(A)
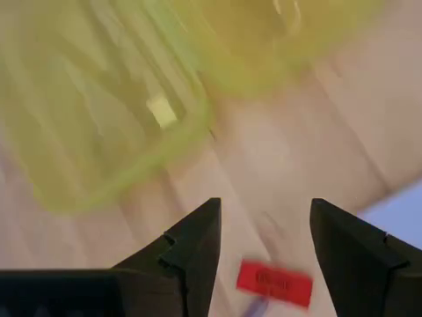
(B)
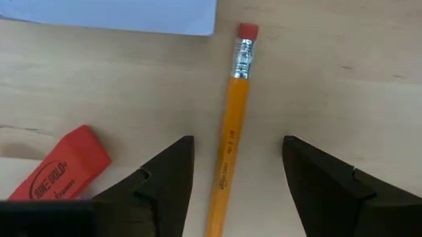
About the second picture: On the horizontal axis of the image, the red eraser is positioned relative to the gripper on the left.
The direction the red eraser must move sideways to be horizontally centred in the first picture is left.
